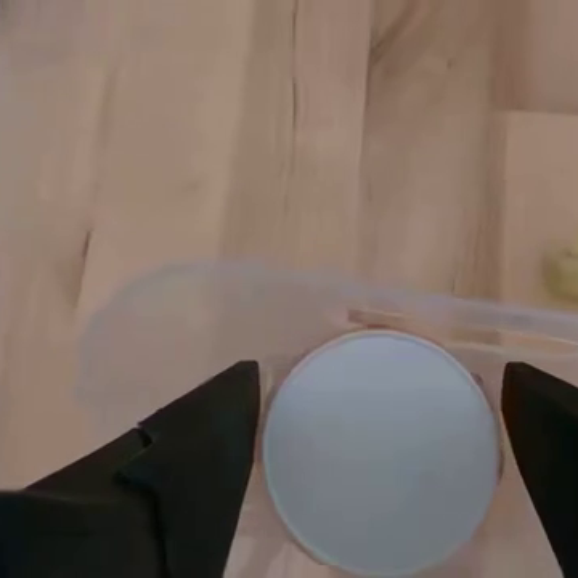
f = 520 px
<question>Depth to the white-capped bottle at <379, 445>, please. In centimetres, please. Return JSON.</question>
<answer>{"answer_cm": 9.7}</answer>
<question>Which way is the white-capped bottle at <379, 445> from the fingertips, left or right, and how far (centimetres)? Return JSON. Positive means right.</question>
<answer>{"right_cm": -0.3}</answer>
<question>How far above or below the gripper's pointing line is the white-capped bottle at <379, 445> in the wrist camera image (centimetres)? Return JSON. Use signs: + is up.</question>
<answer>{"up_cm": -0.5}</answer>
